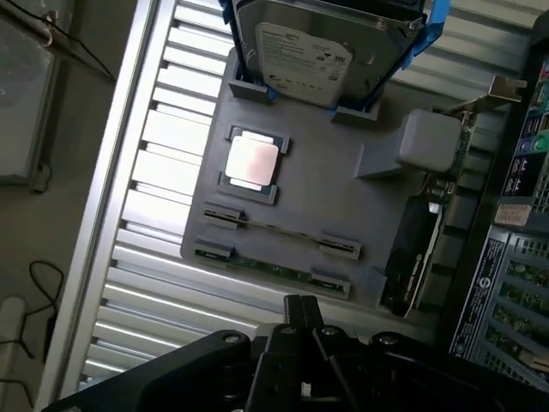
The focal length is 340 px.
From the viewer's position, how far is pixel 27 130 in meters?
1.063

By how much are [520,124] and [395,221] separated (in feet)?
0.457

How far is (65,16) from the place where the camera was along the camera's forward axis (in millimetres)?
1058

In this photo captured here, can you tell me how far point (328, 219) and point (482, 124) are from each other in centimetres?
17.5

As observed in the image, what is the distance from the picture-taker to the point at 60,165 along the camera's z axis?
1192mm

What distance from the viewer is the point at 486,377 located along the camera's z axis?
0.271 ft

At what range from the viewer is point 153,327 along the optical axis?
0.336 meters

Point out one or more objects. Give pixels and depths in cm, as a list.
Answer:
- square silver processor (251, 160): 30.2 cm
- hard drive (313, 51): 21.0 cm
- grey fixture (343, 205): 31.6 cm

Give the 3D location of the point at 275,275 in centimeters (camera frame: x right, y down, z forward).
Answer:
(0.2, 6.3, 32.1)

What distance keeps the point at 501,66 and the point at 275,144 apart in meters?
0.229

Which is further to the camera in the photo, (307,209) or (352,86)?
(307,209)

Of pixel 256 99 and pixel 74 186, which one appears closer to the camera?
pixel 256 99

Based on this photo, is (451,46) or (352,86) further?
(451,46)

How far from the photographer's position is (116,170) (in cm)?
33.6

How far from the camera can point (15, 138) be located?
3.454 feet

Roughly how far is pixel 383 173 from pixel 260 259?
0.141 meters

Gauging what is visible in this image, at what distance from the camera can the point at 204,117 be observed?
12.82 inches

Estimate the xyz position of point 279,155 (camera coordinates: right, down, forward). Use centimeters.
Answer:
(0.5, -4.9, 30.6)
